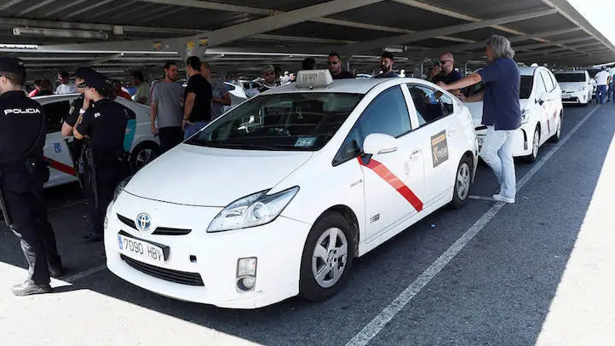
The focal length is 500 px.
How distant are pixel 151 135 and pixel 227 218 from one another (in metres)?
5.43

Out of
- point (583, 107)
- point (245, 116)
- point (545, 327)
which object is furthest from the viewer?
point (583, 107)

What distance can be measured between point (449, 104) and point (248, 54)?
22975 millimetres

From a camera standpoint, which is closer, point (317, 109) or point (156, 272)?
point (156, 272)

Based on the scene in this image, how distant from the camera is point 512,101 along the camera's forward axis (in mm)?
5709

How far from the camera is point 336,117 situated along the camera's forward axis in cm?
407

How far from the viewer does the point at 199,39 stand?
13082 mm

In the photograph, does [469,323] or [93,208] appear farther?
[93,208]

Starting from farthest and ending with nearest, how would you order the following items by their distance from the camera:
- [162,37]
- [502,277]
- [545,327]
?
1. [162,37]
2. [502,277]
3. [545,327]

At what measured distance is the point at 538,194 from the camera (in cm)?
623

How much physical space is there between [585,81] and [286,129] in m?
19.7

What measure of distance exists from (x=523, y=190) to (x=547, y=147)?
3.77 meters

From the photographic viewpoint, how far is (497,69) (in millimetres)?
5692

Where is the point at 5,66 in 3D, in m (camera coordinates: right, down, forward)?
(-2.28, -0.81, 3.75)

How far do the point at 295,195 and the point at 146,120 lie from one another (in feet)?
18.0

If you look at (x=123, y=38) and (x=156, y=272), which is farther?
(x=123, y=38)

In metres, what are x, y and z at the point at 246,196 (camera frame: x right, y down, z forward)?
(-0.39, 0.15, 3.20)

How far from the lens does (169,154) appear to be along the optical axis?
425 cm

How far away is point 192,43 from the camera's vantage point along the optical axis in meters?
13.1

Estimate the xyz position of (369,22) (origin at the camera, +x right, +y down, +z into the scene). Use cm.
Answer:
(176, -428, 1432)

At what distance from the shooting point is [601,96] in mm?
20498

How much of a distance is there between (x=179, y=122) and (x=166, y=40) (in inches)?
272

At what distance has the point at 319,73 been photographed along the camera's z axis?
472 cm
